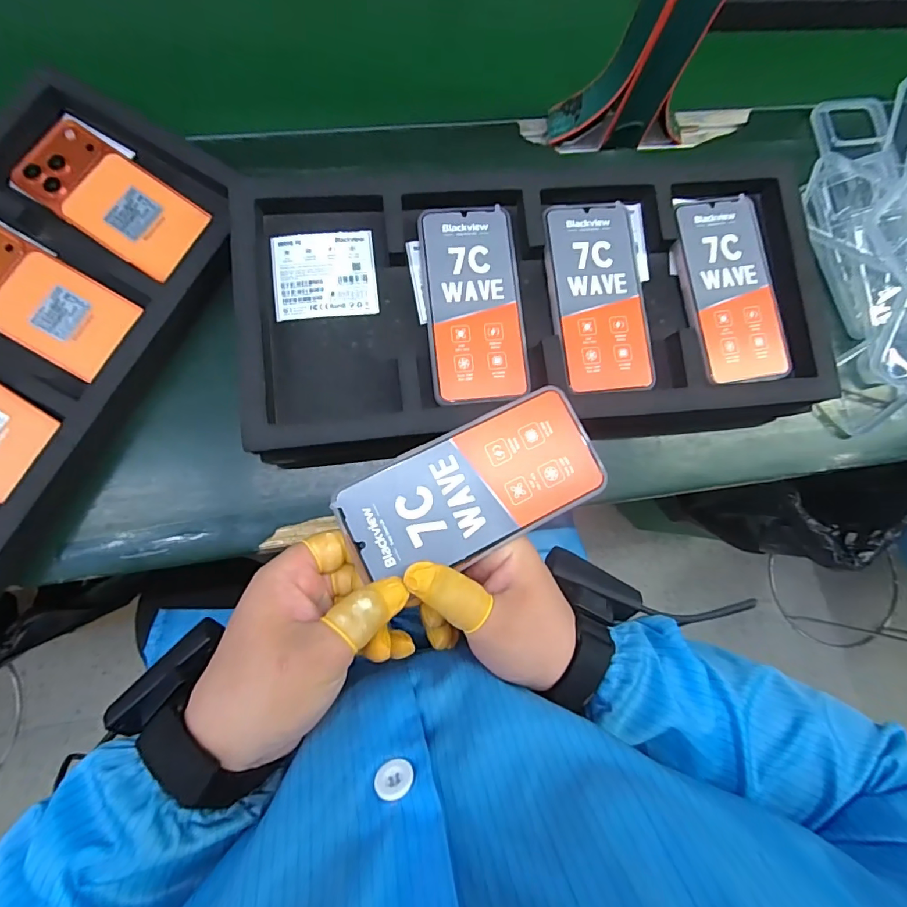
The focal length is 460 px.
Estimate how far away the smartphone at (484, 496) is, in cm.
29.2
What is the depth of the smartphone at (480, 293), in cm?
37.8
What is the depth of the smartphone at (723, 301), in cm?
39.7
